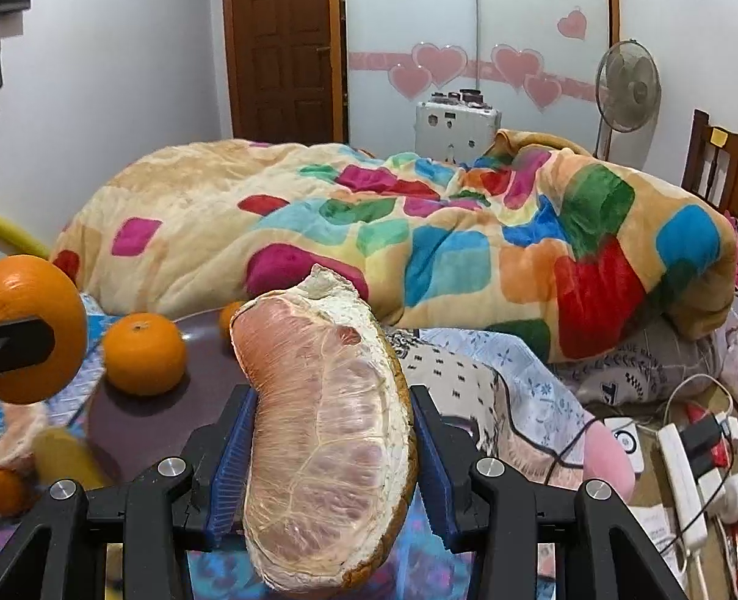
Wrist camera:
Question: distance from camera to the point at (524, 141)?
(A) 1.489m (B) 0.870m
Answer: (B)

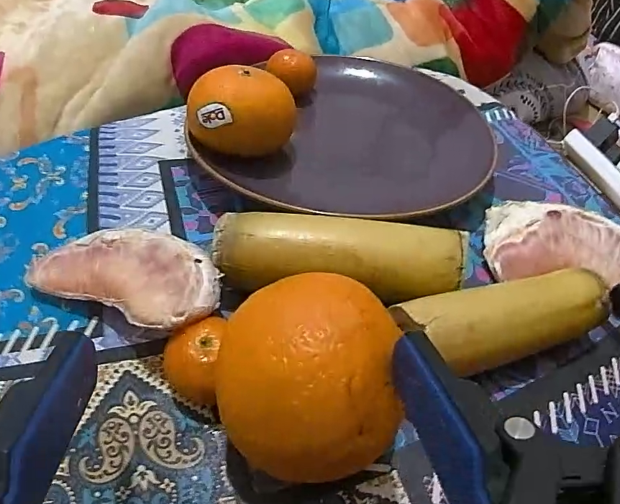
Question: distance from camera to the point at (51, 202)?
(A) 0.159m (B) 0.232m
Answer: (B)

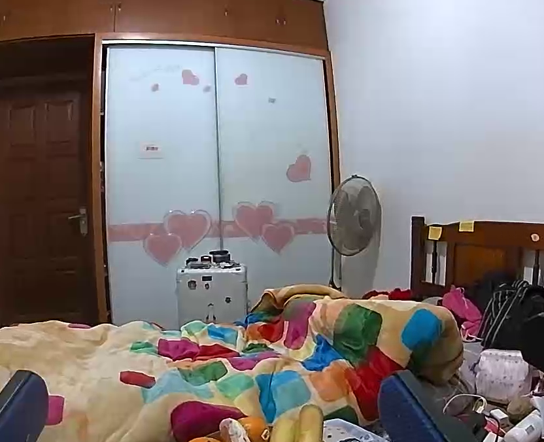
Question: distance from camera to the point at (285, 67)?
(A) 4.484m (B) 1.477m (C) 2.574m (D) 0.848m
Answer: (C)

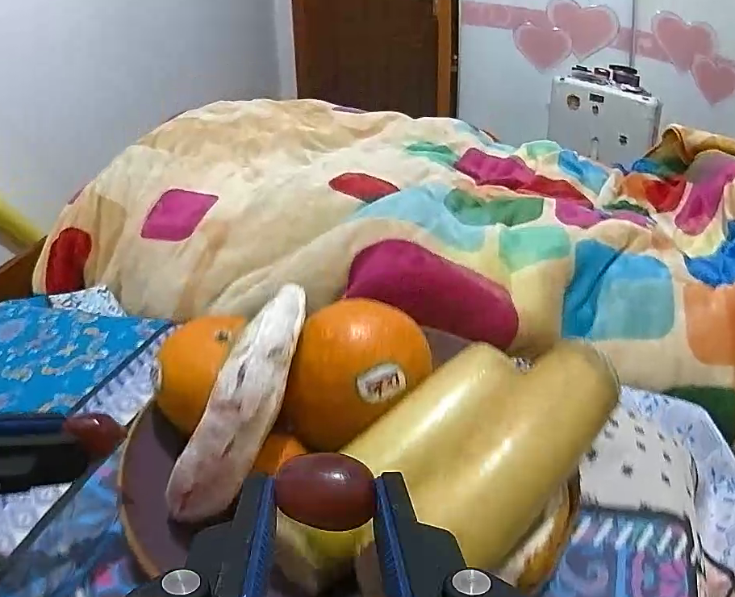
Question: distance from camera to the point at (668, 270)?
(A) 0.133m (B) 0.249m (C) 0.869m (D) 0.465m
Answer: (D)

